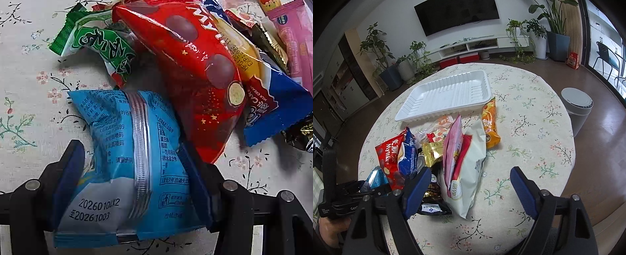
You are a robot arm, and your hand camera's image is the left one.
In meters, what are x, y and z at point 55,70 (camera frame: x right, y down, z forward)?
(-0.073, -0.040, 0.134)

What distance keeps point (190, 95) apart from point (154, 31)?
0.119ft

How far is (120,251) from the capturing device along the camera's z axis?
0.113m

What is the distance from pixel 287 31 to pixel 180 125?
157 mm

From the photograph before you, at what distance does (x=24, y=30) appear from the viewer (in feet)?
0.438

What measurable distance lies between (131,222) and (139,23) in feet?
0.304

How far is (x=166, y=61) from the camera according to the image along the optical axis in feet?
0.322

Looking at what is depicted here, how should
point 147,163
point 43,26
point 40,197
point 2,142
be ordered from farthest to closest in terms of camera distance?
point 43,26 > point 2,142 > point 147,163 > point 40,197

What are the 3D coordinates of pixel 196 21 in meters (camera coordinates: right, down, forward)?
(0.022, -0.053, 0.095)

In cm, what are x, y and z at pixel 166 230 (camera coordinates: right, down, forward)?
(0.6, 4.8, 8.7)

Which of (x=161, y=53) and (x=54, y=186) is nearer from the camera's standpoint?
(x=54, y=186)

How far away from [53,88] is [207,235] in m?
0.151

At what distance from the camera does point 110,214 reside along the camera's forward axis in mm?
80

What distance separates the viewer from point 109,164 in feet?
0.286

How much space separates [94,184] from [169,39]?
0.244ft

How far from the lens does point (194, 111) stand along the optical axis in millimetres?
105

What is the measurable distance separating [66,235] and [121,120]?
59 millimetres

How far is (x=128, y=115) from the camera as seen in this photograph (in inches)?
3.88

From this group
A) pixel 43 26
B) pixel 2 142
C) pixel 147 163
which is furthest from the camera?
pixel 43 26

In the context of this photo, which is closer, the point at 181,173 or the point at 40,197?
the point at 40,197

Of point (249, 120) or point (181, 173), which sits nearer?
point (181, 173)

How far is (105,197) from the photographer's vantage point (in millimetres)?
81

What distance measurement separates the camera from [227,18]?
5.27 inches
